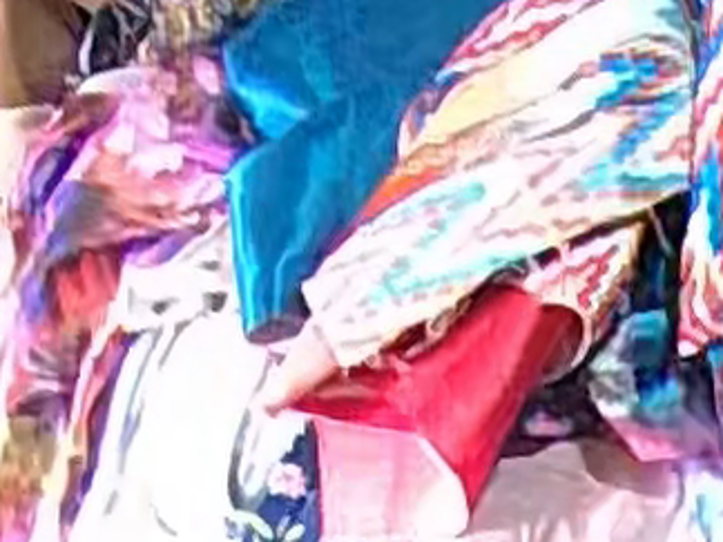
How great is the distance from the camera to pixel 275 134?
739 millimetres

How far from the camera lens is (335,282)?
633mm

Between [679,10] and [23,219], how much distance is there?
0.341m

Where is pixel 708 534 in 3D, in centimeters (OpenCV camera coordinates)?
(13.3, 10.1, 60.2)

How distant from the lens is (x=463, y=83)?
0.671 metres

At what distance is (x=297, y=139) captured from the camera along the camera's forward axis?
0.716m

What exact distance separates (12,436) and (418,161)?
10.09 inches

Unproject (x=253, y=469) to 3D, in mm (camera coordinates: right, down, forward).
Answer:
(-44, 81, 648)

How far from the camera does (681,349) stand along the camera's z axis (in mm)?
624

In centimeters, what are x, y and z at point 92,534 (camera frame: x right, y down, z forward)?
(-12.5, 12.2, 73.6)

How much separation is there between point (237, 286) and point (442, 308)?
0.105 meters

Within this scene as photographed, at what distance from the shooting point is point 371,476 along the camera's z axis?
0.647 meters

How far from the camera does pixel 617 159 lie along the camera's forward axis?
24.87 inches

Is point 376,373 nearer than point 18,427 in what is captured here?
Yes

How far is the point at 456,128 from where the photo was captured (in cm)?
65.8

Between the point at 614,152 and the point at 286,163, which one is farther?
the point at 286,163

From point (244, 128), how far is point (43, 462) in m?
0.186

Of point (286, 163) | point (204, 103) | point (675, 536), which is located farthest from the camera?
point (204, 103)

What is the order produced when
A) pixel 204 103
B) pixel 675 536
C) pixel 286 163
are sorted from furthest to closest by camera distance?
pixel 204 103, pixel 286 163, pixel 675 536

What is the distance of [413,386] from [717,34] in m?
0.192

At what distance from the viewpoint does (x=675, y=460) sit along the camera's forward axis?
621 mm

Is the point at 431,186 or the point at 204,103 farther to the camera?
the point at 204,103
